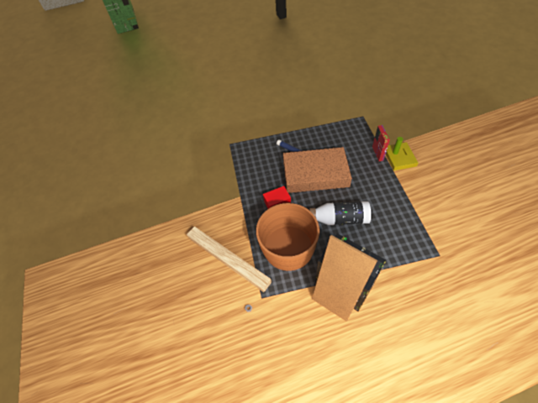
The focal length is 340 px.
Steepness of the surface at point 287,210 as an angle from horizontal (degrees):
86 deg
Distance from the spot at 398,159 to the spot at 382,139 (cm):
7 cm
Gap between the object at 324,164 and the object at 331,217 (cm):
6 cm
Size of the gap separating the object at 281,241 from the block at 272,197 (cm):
4 cm
